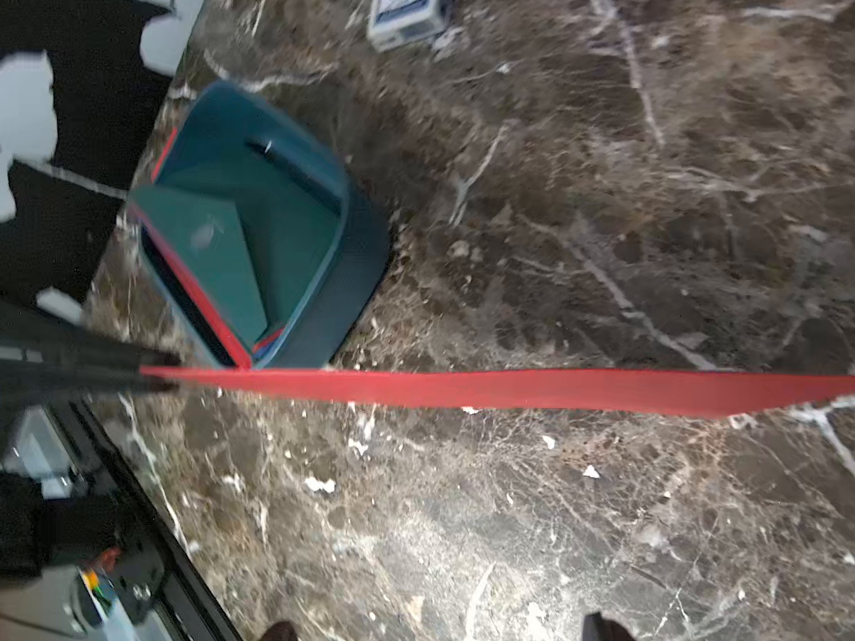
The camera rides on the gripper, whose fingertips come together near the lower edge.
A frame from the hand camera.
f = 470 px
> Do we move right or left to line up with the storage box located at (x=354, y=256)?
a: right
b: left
b: left
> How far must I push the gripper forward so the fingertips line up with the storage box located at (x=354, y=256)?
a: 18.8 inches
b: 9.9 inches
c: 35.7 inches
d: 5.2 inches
b: 9.9 inches
